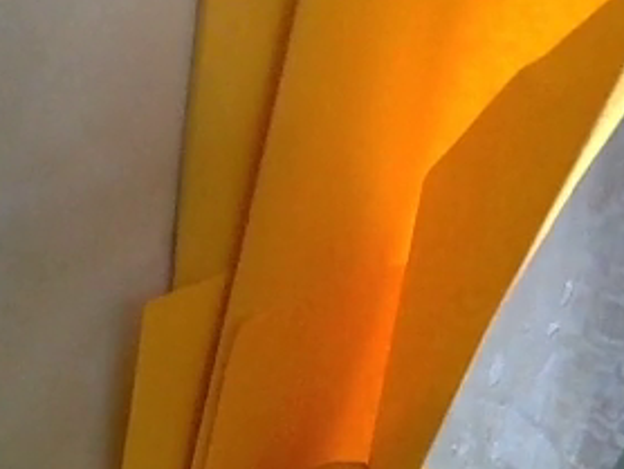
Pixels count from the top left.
- which one is more distant the spot at (205, 214) or the spot at (508, 391)
Answer in a sentence.
- The farther one is the spot at (508, 391).
- how far away is the spot at (189, 360) from the camera in this shot
Answer in cm. Tell me briefly.
- Estimated at 7.5 cm.
- Which has the lower depth value, the spot at (582, 297) or the spot at (93, 205)? Answer in a sentence.
- The spot at (93, 205) is closer.
- the spot at (580, 431) or the spot at (138, 373) nearer to camera
Answer in a sentence.
- The spot at (138, 373) is closest.
